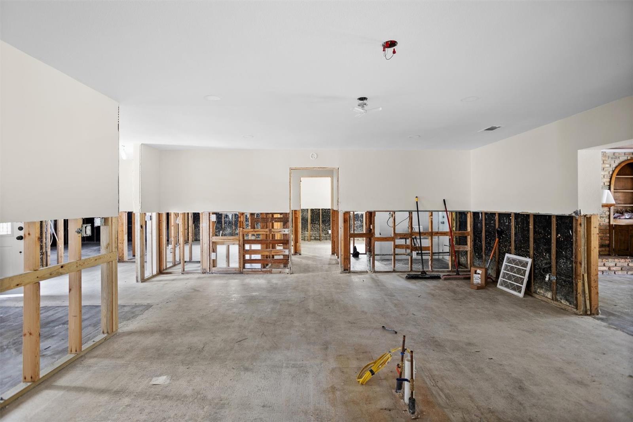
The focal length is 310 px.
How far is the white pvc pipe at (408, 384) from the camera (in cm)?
233.0
